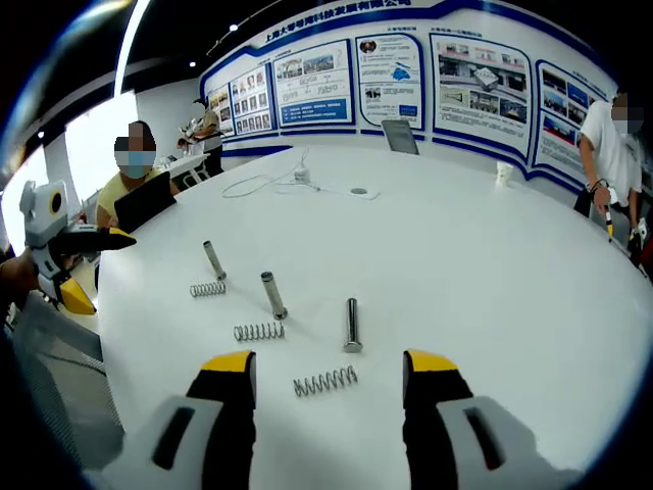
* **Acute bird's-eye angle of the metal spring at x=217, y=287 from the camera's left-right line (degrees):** 11
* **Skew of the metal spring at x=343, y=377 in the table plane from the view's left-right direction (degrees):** 14
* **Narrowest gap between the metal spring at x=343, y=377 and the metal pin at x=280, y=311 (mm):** 72
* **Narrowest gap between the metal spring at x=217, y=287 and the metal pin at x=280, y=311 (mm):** 86
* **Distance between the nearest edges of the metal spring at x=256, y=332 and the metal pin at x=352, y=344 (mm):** 60
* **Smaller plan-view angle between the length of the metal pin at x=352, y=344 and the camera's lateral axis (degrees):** 86
